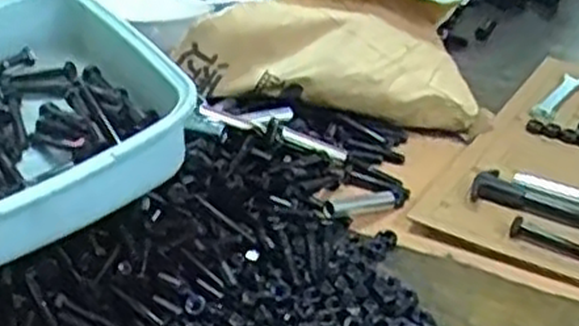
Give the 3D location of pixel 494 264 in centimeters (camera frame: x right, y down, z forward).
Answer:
(15.7, 7.8, 62.9)

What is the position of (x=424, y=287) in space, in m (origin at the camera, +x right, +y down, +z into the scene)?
(0.100, 0.092, 0.603)

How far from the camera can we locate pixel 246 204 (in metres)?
0.668

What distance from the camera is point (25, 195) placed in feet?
1.598

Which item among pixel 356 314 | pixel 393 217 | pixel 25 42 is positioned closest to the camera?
pixel 356 314

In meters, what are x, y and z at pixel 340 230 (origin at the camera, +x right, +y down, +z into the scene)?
(0.041, 0.055, 0.652)

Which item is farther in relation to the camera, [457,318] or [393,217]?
[393,217]

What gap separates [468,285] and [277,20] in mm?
309

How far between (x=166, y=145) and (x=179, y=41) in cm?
21.3

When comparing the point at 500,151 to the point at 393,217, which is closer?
the point at 393,217

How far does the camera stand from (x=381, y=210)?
0.681m

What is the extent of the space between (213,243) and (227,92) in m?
0.211

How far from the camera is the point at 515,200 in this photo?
68.6 centimetres

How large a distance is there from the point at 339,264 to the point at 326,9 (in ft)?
0.928

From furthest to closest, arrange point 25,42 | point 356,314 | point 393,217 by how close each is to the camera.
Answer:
point 25,42 > point 393,217 > point 356,314

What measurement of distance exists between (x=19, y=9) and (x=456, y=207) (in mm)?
438

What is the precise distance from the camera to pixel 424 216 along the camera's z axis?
66.8cm

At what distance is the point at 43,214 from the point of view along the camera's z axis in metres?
0.512

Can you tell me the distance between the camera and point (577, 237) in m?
0.648

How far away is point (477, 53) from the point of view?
1022mm

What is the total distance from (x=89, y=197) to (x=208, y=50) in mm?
275

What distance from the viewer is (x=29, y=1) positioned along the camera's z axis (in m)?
0.745

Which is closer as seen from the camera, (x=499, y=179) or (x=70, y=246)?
(x=70, y=246)
